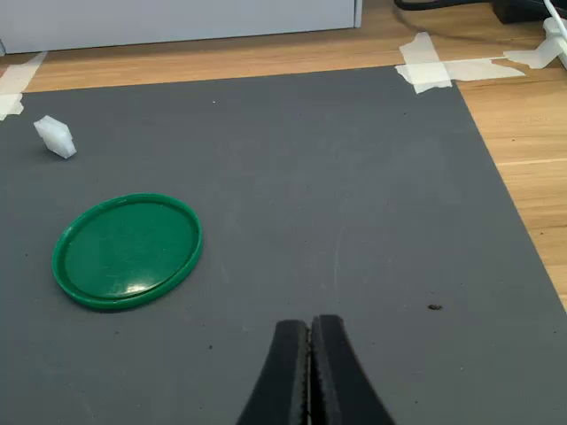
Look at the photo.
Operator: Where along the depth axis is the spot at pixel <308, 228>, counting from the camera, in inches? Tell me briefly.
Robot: Looks like 13.3 inches.
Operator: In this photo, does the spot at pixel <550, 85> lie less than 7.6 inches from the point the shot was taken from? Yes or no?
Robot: no
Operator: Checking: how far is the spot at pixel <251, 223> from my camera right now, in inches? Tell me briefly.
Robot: 13.6 inches, roughly.
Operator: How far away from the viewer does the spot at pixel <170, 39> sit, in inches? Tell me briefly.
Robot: About 21.0 inches.
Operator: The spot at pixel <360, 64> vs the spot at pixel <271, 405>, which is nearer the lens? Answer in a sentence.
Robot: The spot at pixel <271, 405> is the nearer one.
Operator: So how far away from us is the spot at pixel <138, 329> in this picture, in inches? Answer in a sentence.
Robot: Its depth is about 11.5 inches.
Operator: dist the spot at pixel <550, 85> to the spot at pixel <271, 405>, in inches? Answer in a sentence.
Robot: That's roughly 17.1 inches.
